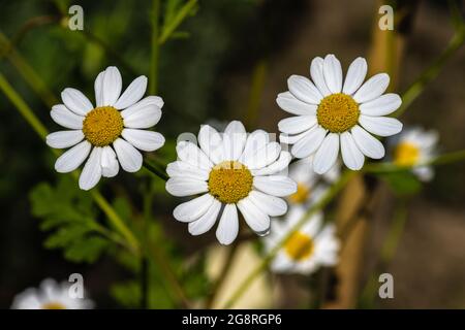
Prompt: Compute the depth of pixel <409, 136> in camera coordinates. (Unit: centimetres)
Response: around 26.3 cm

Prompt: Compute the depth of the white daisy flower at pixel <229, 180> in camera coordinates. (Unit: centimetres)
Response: around 17.1 cm

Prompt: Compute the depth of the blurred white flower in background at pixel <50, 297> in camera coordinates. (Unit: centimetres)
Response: around 25.1 cm

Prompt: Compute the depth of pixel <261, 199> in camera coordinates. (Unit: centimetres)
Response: around 16.9 cm

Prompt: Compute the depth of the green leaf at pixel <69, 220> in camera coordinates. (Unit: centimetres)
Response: around 20.8 cm

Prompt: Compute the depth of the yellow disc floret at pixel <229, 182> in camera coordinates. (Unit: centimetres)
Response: around 17.1 cm

